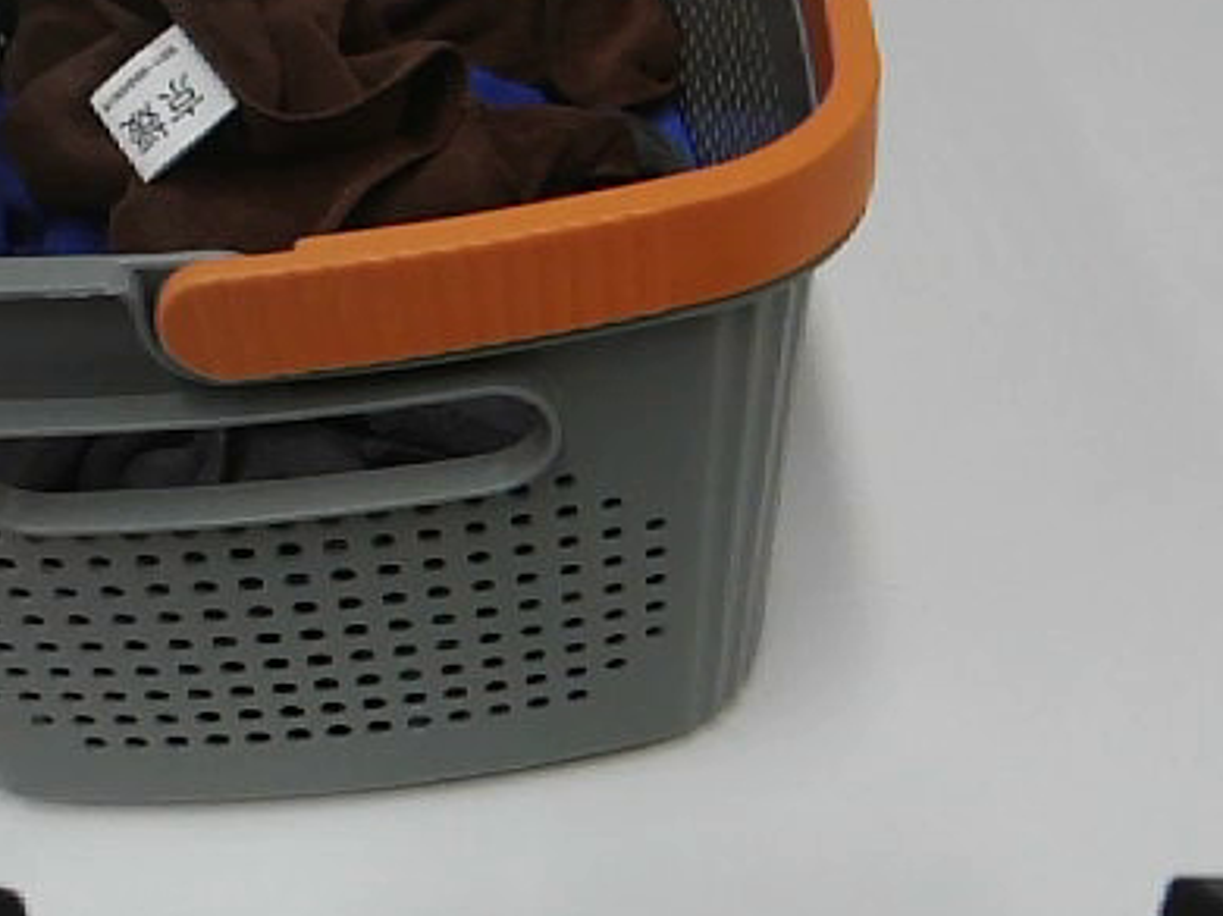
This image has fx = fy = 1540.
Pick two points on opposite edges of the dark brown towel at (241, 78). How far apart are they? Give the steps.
Actual size ≈ 22.1 cm
Opposite edges: (4, 78), (678, 78)
Apparent size = 678 - 4 = 674 px
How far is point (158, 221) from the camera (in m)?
0.405
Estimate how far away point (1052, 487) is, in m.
0.498
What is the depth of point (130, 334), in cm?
28.2
